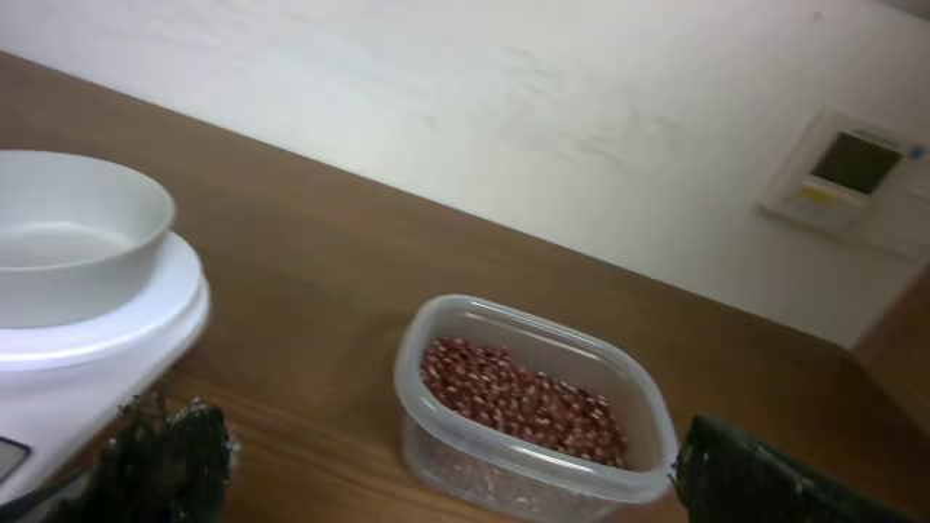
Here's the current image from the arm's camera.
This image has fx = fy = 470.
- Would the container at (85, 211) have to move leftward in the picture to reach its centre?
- no
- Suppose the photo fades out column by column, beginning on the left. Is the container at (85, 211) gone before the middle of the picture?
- yes
